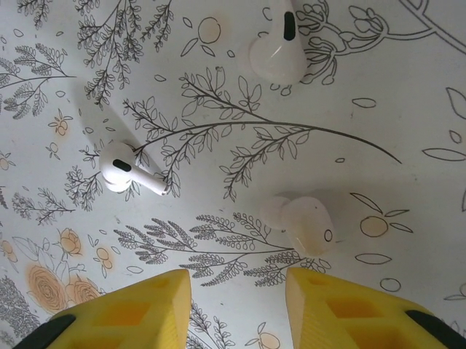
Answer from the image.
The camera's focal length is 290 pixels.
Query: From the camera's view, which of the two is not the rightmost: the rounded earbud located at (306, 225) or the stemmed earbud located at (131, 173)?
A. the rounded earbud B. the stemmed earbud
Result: B
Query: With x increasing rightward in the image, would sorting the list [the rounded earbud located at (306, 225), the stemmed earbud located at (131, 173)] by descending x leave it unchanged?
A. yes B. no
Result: A
